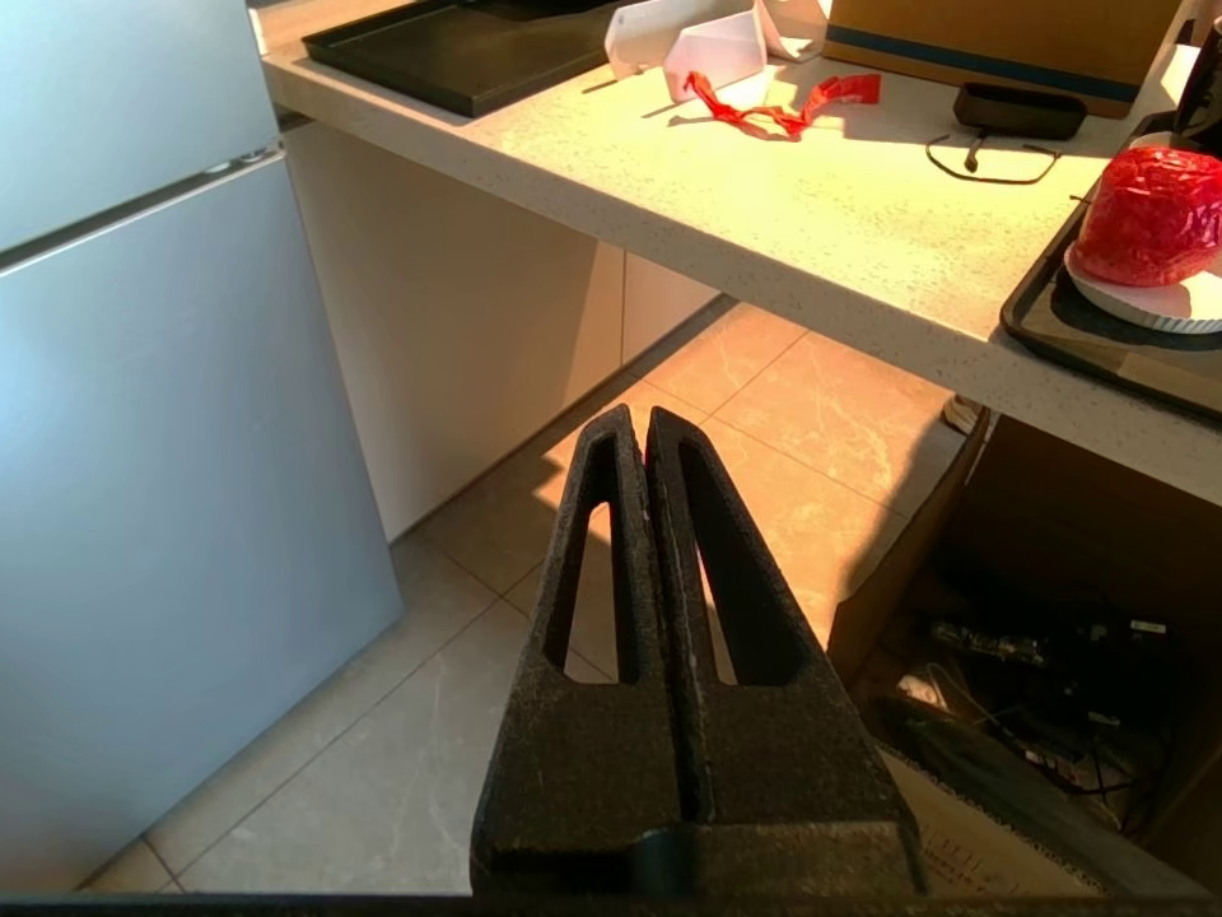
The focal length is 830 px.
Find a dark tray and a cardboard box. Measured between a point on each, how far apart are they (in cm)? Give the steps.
Dark tray: pixel (470, 55), depth ~ 77.2 cm
Cardboard box: pixel (1081, 49), depth ~ 65.9 cm
Offset in the image plane ~ 51.0 cm
Depth offset = 77.2 - 65.9 = 11.3 cm
Total distance = sqrt(offset in the image plane**2 + depth offset**2) = sqrt(51.0**2 + 11.3**2) = 52.2 cm
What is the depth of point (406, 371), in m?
1.16
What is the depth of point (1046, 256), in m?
0.51
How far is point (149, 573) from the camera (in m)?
0.89
